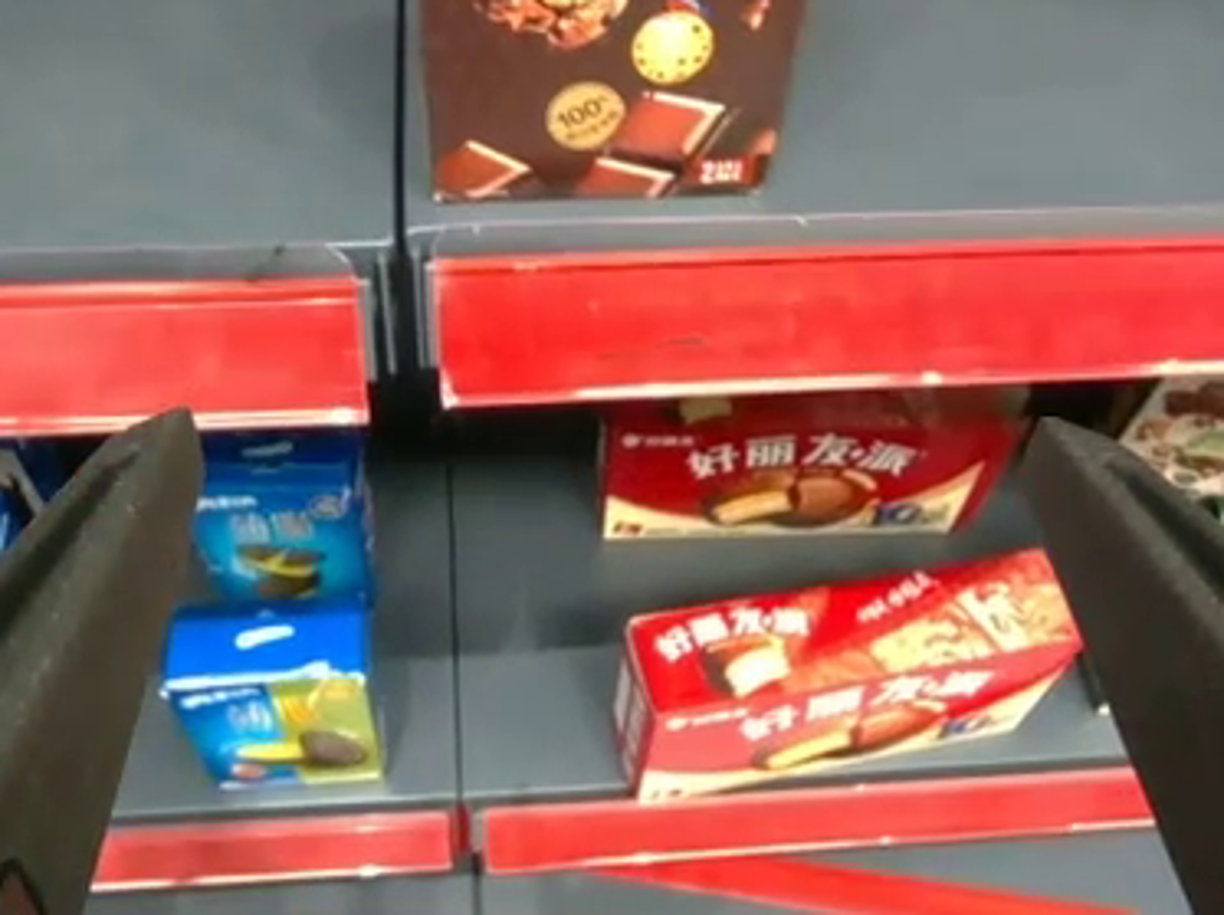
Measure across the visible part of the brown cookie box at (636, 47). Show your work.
Physical size ≈ 8.9 cm
Edge pixels: (424, 47), (795, 47)
Apparent size = 795 - 424 = 371 px
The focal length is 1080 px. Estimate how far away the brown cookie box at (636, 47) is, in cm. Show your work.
Depth = focal length * physical size / apparent size = 1080 * 8.9 / 371 = 25.9 cm
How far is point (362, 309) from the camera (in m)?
0.283
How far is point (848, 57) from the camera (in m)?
0.331
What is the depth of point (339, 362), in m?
0.288
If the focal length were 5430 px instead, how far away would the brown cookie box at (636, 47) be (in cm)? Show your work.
Depth = focal length * physical size / apparent size = 5430 * 8.9 / 371 = 130.3 cm
